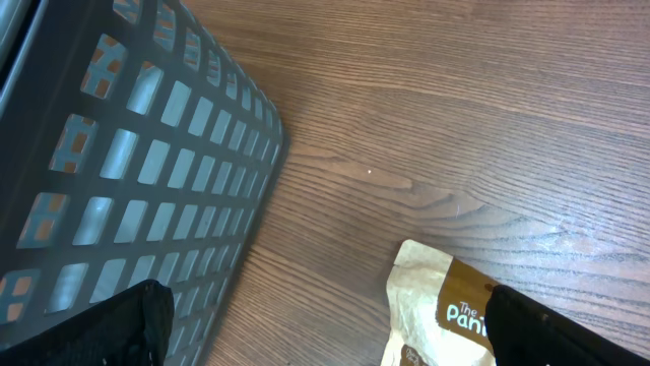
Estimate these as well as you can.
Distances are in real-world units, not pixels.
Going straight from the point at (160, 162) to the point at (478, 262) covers twenty-seven centimetres.
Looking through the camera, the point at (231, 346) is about thirty-six centimetres away.
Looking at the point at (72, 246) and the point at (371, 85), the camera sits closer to the point at (72, 246).
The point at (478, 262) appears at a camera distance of twenty-nine centimetres.
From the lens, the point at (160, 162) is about nineteen centimetres away.
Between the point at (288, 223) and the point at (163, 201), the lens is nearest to the point at (163, 201).
